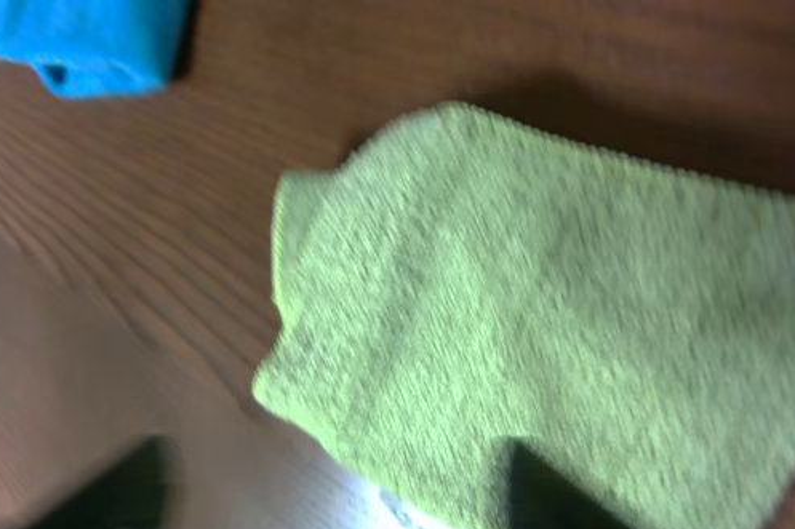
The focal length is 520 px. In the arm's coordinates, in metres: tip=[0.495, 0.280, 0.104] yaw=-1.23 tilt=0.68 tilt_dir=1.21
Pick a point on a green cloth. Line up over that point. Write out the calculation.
Green cloth: pixel (567, 298)
Spot straight below the gripper: (460, 399)
Error right in the picture ≈ 0.030 m
Error up in the picture ≈ 0.032 m
Picture right, in the arm's axes = (cos(yaw), sin(yaw)) = (cos(-1.23), sin(-1.23)) = (0.334, -0.942)
Picture up, in the arm's axes = (-sin(yaw), cos(yaw)) = (0.942, 0.334)
Move = error right × picture right + error up × picture up = 0.030 × (0.334, -0.942) + 0.032 × (0.942, 0.334) = (0.040, -0.018) m
Goal = tip + move = (0.495, 0.280) + (0.040, -0.018) = (0.535, 0.262) m
Length of the move = √(0.040² + (-0.018)²) = 0.044 m
Lined up before moving (within 0.02 m)? 0.044 ≥ 0.02, so no
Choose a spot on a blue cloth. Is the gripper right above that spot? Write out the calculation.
Blue cloth: pixel (98, 45)
Spot straight below the gripper: (460, 399)
Error right in the picture ≈ -0.183 m
Error up in the picture ≈ 0.153 m
Picture right, in the arm's axes = (cos(yaw), sin(yaw)) = (cos(-1.23), sin(-1.23)) = (0.334, -0.942)
Picture up, in the arm's axes = (-sin(yaw), cos(yaw)) = (0.942, 0.334)
Move = error right × picture right + error up × picture up = -0.183 × (0.334, -0.942) + 0.153 × (0.942, 0.334) = (0.083, 0.223) m
Goal = tip + move = (0.495, 0.280) + (0.083, 0.223) = (0.578, 0.503) m
Length of the move = √(0.083² + 0.223²) = 0.238 m
Lined up (within 0.02 m)? 0.238 ≥ 0.02, so no
